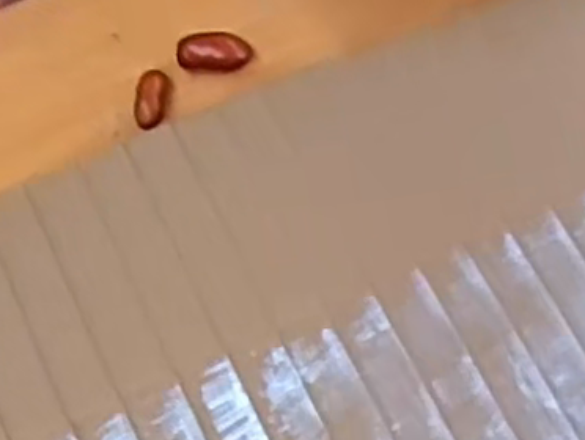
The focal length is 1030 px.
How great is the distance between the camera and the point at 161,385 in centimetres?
44.6

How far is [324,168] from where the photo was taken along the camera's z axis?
0.490 meters

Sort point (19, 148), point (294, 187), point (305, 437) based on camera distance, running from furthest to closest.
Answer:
point (19, 148) > point (294, 187) > point (305, 437)

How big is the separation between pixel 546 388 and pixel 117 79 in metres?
0.272

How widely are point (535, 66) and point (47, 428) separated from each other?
29.0cm

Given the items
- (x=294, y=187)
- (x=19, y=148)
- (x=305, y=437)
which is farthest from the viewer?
(x=19, y=148)

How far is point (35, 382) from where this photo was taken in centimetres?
44.7

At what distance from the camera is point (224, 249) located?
1.549 ft

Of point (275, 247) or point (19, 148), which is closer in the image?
point (275, 247)

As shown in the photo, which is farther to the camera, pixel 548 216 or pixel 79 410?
pixel 548 216

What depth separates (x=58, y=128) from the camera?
1.782ft

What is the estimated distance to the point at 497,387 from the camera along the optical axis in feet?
1.485

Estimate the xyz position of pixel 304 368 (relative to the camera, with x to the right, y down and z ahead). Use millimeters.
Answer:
(5, 66, 452)

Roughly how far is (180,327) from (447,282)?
0.124 m

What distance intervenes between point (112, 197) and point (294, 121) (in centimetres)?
9.4

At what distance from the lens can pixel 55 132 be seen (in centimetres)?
54.3

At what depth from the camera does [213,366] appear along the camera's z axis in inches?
17.69

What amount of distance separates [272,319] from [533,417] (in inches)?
4.84

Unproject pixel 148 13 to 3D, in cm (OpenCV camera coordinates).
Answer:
(-7.6, -11.0, 55.9)

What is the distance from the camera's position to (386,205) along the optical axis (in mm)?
486

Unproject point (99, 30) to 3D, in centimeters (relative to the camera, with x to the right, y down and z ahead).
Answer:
(-10.2, -10.0, 55.7)

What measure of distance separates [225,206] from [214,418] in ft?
0.327
